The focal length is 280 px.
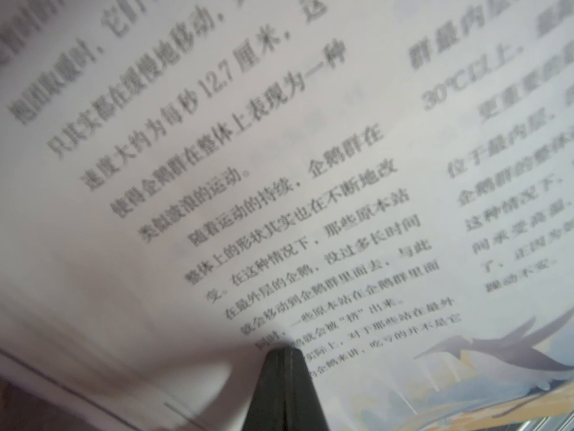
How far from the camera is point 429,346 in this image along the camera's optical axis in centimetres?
9.8

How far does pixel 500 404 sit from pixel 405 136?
0.132 meters

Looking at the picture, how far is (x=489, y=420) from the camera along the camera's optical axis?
132 millimetres

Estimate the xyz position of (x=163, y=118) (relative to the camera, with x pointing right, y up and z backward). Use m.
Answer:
(-0.024, 0.018, -0.053)

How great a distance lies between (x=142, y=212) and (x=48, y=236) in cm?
2.1

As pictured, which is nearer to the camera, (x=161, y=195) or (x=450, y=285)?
(x=161, y=195)

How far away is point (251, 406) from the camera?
71mm

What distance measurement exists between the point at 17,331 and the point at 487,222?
0.394 ft

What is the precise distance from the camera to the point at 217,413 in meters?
0.096

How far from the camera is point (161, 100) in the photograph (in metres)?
0.051

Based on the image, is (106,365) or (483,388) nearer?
(106,365)

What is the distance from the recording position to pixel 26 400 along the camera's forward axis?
0.078 metres

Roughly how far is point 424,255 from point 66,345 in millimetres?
98

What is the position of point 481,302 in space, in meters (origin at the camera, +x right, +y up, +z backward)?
(0.060, -0.025, -0.087)

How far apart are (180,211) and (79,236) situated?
0.92 inches

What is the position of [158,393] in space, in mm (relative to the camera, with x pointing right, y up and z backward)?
(-40, -51, -88)

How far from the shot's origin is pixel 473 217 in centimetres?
7.0

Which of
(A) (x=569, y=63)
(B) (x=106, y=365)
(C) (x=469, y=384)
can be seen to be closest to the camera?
(A) (x=569, y=63)

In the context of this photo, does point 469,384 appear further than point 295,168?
Yes

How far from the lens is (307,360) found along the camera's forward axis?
9.4cm

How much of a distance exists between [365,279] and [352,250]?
0.011 m

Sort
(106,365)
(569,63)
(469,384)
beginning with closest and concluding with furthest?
(569,63) → (106,365) → (469,384)

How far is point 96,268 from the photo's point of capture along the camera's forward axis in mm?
67
